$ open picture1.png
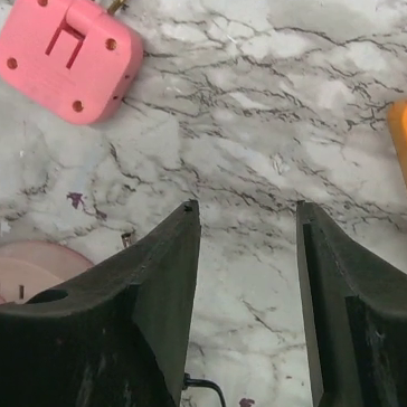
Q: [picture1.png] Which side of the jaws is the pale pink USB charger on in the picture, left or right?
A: Left
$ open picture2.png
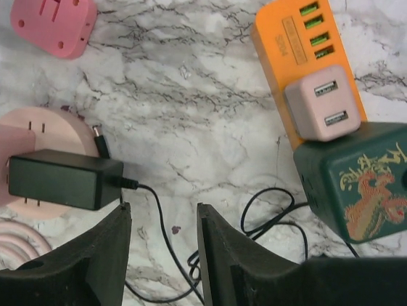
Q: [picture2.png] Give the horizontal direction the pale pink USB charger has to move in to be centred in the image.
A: Left
